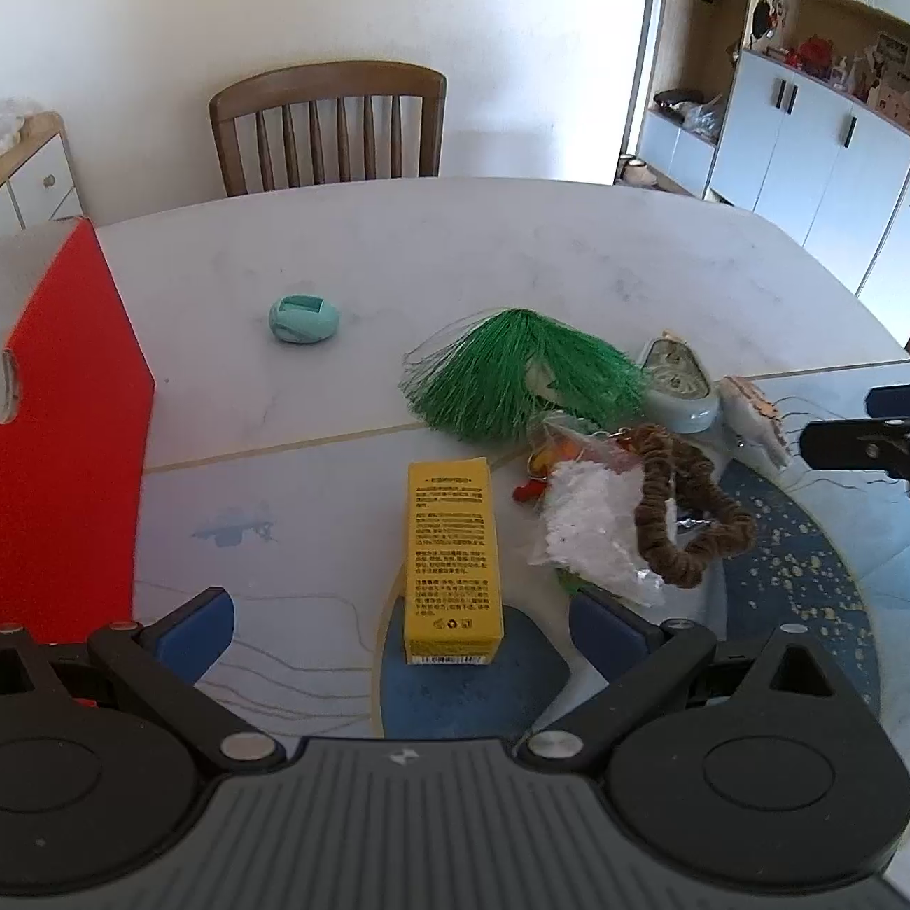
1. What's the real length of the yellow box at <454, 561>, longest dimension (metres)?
Best guess, 0.075 m.
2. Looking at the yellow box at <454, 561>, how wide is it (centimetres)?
Looks like 3.1 cm.
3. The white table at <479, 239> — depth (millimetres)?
370 mm from the camera.
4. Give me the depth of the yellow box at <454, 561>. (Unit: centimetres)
Estimated at 17.5 cm.
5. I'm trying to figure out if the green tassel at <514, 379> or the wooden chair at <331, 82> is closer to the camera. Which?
That would be the green tassel.
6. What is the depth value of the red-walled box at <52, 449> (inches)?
The camera is 5.8 in from the red-walled box at <52, 449>.
